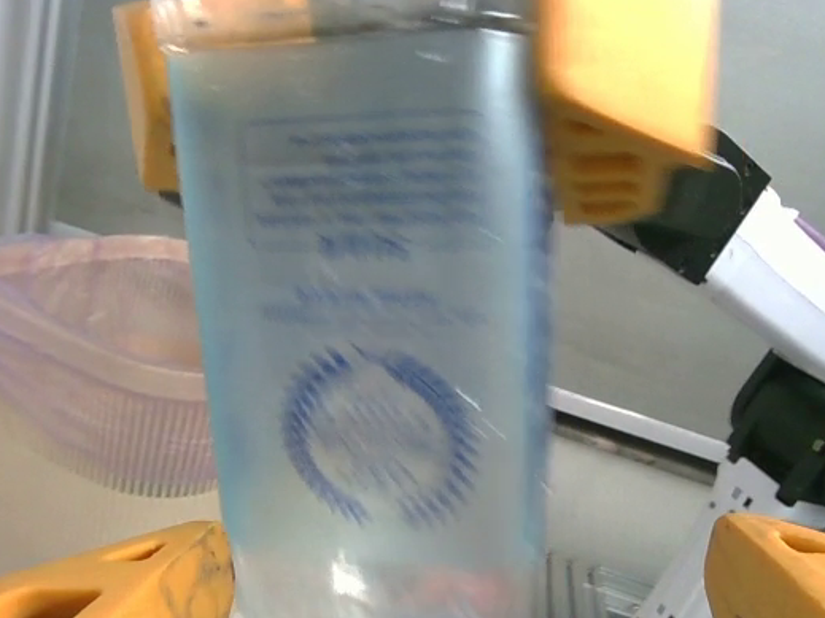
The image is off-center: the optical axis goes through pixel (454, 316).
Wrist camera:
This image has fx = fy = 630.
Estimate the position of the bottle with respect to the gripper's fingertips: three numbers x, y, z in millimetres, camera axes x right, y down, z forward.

(-13, -49, -14)

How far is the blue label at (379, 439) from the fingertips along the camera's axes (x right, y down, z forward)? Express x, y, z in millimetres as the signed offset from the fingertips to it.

(-13, -17, -4)

